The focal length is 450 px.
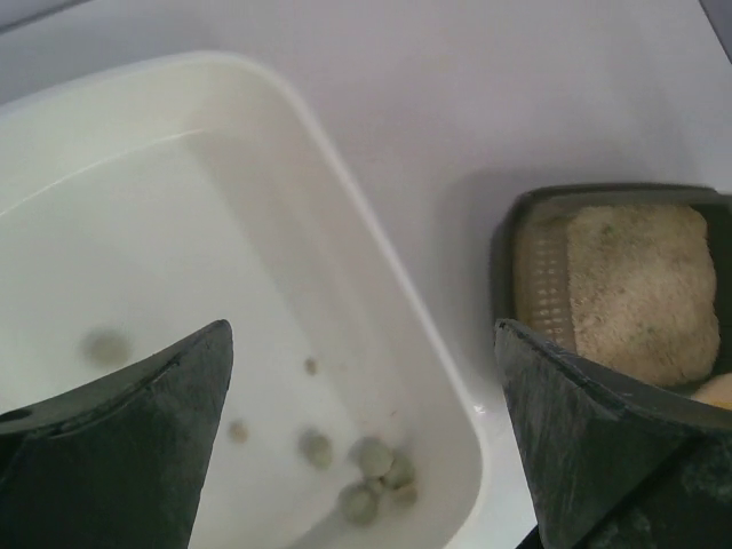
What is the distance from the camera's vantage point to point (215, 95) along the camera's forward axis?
0.381 m

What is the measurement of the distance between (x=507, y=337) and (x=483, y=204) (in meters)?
0.400

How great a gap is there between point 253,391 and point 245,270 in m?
0.115

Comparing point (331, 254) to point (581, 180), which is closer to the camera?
point (331, 254)

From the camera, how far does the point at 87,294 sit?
1.254ft

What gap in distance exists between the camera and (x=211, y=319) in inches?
16.21

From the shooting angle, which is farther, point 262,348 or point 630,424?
point 262,348

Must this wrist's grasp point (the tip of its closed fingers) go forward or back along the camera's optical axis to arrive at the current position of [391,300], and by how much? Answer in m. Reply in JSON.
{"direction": "forward", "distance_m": 0.255}

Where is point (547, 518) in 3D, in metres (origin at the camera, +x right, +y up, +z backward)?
(0.044, -0.060, -0.108)

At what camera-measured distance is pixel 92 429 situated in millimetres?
74

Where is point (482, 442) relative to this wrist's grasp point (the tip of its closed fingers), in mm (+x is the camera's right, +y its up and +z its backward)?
(101, -128, -240)

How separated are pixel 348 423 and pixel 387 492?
8.1 cm

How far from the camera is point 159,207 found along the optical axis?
1.328 ft

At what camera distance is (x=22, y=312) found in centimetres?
36.7

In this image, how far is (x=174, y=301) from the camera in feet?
1.323

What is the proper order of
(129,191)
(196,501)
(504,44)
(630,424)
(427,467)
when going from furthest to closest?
1. (504,44)
2. (427,467)
3. (129,191)
4. (196,501)
5. (630,424)

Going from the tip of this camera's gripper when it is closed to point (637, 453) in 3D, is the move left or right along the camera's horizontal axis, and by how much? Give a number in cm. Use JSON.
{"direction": "right", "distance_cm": 4.5}

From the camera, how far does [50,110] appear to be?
12.80 inches

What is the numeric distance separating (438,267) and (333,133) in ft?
0.595

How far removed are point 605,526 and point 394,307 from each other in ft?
1.069

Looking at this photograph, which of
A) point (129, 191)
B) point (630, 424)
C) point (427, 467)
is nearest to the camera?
point (630, 424)

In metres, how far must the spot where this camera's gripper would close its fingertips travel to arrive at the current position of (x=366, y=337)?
0.311

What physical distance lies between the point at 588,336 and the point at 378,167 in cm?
32.1

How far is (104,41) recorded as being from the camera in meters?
0.400

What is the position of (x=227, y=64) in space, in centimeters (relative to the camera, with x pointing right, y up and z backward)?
(-11.3, 16.7, -35.0)

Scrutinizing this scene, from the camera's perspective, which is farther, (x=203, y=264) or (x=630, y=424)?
(x=203, y=264)

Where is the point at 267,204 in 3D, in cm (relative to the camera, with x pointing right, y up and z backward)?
(-10.0, 7.0, -43.5)
